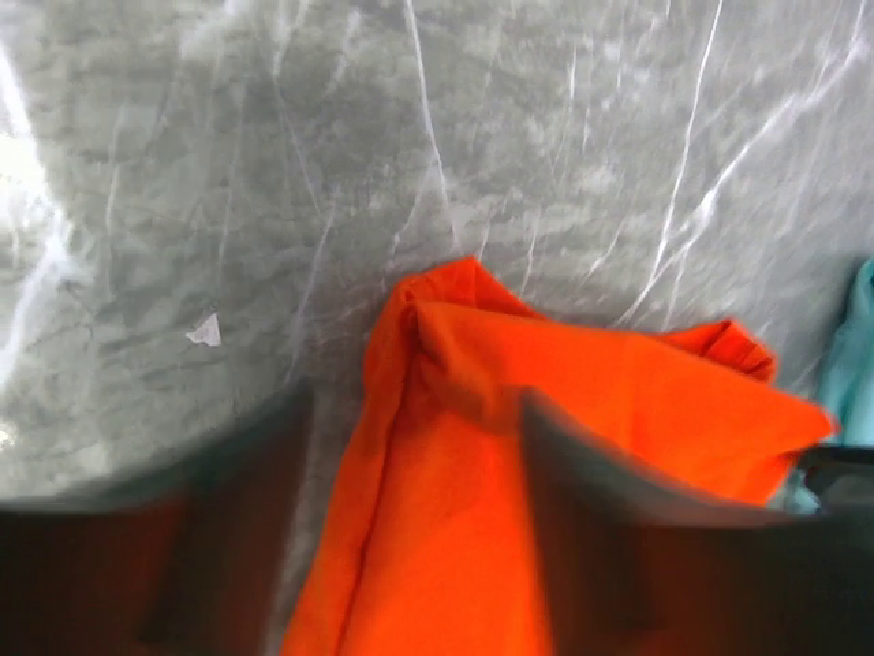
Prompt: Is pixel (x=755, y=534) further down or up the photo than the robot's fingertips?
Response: down

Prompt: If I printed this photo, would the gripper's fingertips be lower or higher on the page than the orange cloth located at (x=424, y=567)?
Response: higher

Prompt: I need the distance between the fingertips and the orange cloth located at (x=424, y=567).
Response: 67 mm

